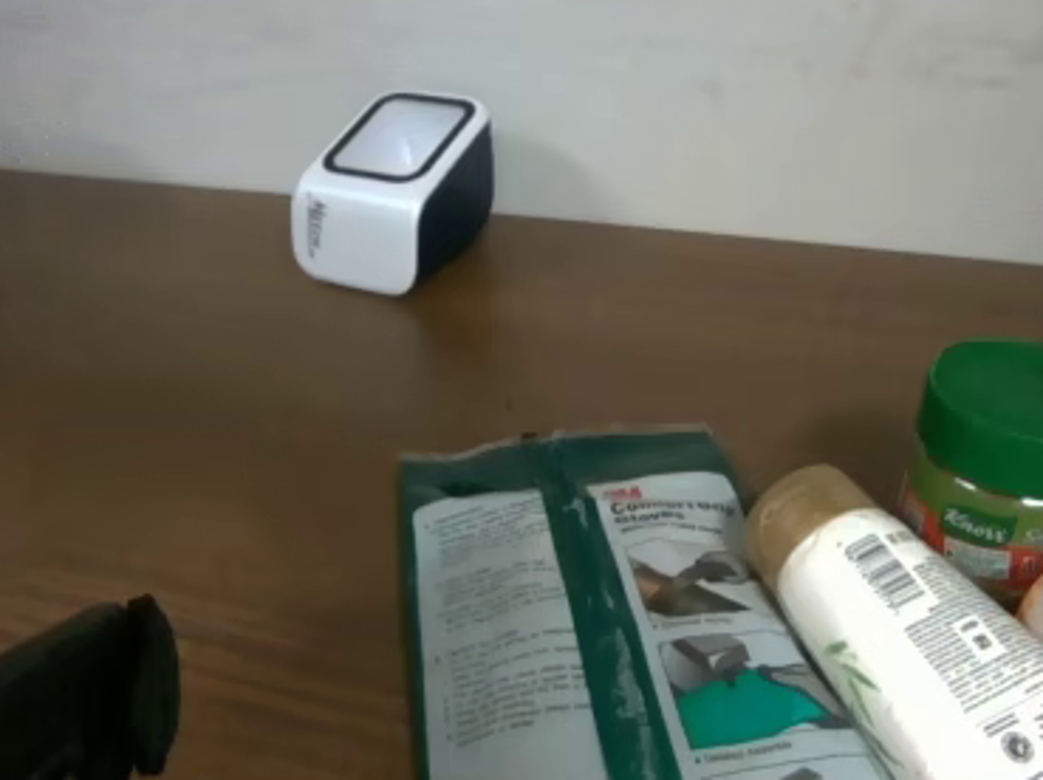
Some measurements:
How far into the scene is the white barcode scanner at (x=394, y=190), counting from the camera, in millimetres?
Roughly 524 millimetres.
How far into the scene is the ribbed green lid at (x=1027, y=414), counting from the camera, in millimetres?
Roughly 291 millimetres.
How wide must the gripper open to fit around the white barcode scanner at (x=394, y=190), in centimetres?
I'd estimate 12.5 centimetres.
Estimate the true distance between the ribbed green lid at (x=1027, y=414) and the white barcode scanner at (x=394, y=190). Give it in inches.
I get 14.2 inches.
